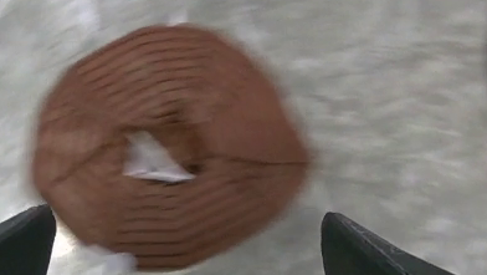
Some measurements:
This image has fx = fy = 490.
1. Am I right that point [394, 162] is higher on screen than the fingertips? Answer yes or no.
Yes
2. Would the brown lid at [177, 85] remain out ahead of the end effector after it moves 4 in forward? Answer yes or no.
No
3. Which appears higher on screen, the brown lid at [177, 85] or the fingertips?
The brown lid at [177, 85]
